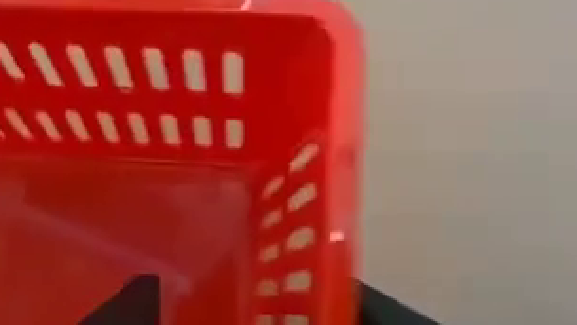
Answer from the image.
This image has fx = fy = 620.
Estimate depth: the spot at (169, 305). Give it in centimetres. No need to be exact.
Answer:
14 cm.
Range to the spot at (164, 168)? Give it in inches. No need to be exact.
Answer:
6 in.
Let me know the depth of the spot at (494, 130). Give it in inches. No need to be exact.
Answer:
6 in.
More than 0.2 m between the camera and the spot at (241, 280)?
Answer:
Nope.
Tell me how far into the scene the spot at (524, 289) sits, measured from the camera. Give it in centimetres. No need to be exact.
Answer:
15 cm.
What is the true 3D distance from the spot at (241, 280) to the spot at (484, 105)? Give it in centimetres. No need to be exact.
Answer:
7 cm.
